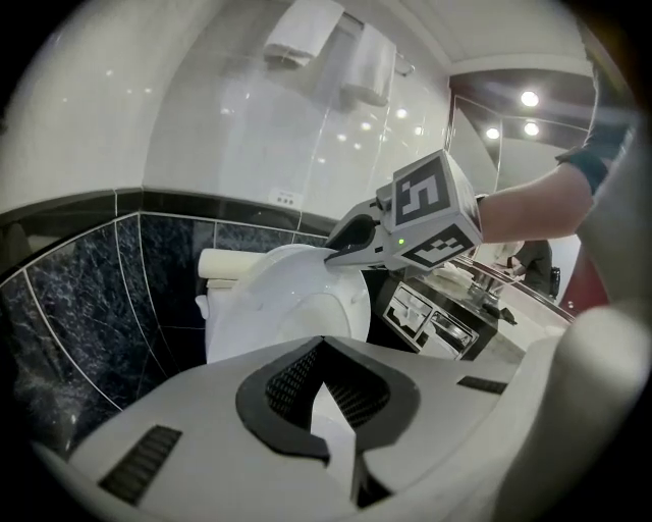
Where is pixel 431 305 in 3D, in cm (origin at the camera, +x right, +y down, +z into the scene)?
(34.8, 14.9, 42.1)

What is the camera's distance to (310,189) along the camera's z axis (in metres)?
0.45

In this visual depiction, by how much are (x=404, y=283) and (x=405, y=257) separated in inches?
18.07

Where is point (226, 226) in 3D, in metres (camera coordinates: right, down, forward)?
(-0.268, -0.089, 0.384)

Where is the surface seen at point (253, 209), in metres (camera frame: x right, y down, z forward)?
(-0.194, -0.138, 0.398)

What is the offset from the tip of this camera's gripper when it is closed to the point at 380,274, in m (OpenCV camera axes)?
(0.234, 0.013, 0.508)

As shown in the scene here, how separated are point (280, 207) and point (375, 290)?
49.5cm

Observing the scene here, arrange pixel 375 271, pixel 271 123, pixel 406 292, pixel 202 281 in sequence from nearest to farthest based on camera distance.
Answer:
pixel 271 123 < pixel 202 281 < pixel 406 292 < pixel 375 271

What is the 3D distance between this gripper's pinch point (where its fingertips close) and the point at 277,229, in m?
0.40

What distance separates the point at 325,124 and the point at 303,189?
0.21 metres

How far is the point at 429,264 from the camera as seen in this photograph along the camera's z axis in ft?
0.43

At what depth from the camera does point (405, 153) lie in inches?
21.19

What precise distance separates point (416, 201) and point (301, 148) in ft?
1.35

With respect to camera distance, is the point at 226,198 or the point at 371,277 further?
the point at 371,277

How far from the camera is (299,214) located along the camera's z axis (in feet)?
1.52

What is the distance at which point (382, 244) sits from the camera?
0.17 m

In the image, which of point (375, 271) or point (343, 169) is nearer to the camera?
point (343, 169)

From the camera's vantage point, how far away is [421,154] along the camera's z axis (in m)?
0.58

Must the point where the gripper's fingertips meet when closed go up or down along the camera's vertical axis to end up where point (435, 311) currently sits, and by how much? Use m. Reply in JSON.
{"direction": "down", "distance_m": 0.113}

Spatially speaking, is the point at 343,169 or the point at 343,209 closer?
the point at 343,169

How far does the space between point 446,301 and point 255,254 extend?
0.58 metres

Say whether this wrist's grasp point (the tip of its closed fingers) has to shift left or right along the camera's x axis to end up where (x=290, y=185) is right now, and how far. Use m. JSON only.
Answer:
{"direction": "left", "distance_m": 0.100}

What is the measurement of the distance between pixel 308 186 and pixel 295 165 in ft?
0.23

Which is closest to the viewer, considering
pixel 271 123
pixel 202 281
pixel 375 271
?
pixel 271 123

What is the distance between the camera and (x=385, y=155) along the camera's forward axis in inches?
19.84

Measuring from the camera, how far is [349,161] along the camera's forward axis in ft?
1.51

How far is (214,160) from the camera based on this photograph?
303mm
